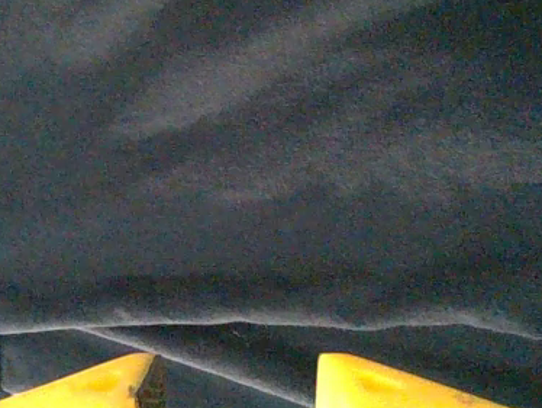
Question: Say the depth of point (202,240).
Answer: The camera is 20.9 centimetres from point (202,240).

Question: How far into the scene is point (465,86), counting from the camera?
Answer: Close to 15.1 centimetres.

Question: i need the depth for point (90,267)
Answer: The camera is 23.3 centimetres from point (90,267).

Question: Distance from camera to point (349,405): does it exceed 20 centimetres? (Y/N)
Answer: N.

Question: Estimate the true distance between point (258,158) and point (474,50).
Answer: Just about 7.4 centimetres.

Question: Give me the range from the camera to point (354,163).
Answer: Close to 17.3 centimetres.

